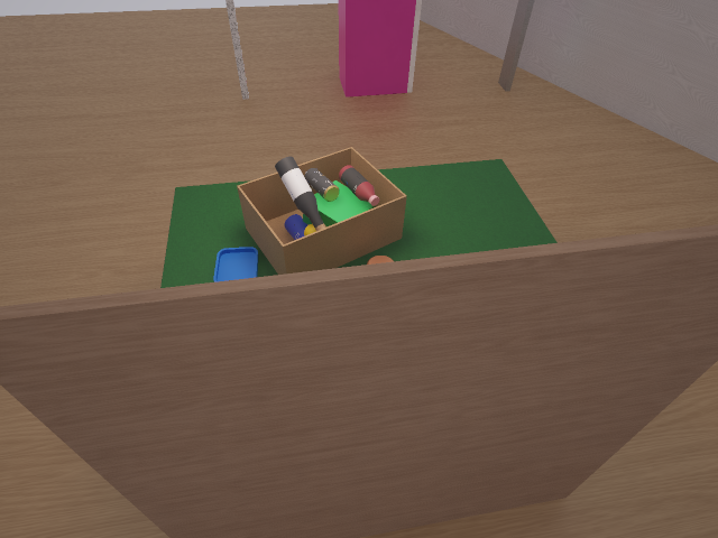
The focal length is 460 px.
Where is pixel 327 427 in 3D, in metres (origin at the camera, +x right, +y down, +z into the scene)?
(-0.060, 0.298, 0.871)

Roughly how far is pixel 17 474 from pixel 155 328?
157.3cm

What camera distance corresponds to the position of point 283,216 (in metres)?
1.530

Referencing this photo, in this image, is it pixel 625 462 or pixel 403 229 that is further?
pixel 625 462

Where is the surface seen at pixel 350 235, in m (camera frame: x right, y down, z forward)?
(-0.024, -0.094, 1.324)

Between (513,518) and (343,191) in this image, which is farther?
(513,518)

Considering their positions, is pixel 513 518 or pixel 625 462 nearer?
pixel 513 518

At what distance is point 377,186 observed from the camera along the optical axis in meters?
1.466

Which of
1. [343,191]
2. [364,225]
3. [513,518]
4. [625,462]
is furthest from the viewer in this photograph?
[625,462]

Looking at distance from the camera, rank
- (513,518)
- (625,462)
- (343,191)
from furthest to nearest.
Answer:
(625,462) → (513,518) → (343,191)

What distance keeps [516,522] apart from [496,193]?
44.50 inches

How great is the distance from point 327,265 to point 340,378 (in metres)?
0.636

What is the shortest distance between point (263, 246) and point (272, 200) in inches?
6.78

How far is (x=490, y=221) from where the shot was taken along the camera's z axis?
5.053ft

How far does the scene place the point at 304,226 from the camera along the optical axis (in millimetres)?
1407

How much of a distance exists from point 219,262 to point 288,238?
22.5 cm

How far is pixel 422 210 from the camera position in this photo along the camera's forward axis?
1.572m

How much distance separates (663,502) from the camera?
162.3 centimetres

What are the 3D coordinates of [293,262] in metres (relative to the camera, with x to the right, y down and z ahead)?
(-0.178, -0.017, 1.261)

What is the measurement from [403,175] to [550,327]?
1065 millimetres

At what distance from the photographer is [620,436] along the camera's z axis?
122.4cm

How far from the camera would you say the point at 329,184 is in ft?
4.471

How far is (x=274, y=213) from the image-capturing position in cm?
151.0
